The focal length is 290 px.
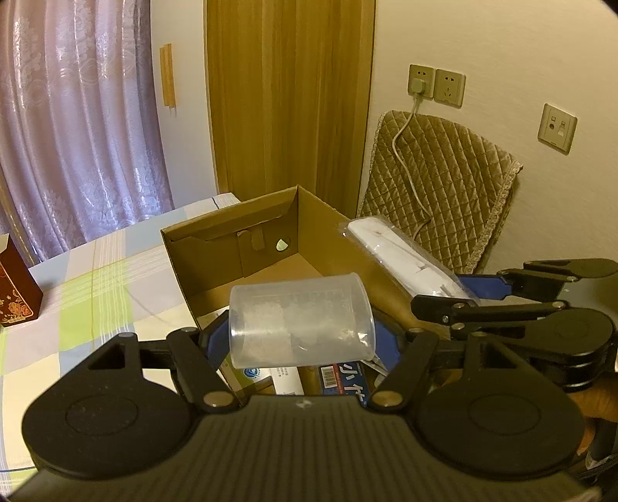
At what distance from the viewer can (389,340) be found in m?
0.111

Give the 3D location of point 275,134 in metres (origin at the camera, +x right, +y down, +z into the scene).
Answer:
(-0.069, -0.277, 0.677)

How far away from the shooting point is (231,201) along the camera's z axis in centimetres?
63.9

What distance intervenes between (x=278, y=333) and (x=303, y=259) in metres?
0.359

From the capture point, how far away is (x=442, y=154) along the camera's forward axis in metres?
0.619

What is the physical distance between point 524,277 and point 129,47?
1462 mm

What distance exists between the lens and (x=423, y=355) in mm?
79

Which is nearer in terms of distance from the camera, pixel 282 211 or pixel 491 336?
pixel 491 336

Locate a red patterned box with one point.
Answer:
(17, 286)

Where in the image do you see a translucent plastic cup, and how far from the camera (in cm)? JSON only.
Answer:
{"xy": [301, 323], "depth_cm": 12.9}

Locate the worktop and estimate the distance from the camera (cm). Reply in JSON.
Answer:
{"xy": [97, 286], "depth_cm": 41.2}

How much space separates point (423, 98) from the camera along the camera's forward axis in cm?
64.6

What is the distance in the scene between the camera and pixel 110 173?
1.143 meters

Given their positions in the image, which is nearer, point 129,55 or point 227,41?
point 227,41

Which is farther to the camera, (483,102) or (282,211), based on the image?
(483,102)

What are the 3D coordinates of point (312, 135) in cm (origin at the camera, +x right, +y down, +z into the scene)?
(2.3, -30.2, 74.5)

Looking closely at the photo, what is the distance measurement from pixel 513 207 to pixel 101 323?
0.870m

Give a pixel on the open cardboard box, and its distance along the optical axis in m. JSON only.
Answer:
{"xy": [232, 232], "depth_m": 0.389}

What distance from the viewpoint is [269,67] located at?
22.26 inches

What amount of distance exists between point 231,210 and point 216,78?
13.66 inches

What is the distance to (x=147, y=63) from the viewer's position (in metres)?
0.957
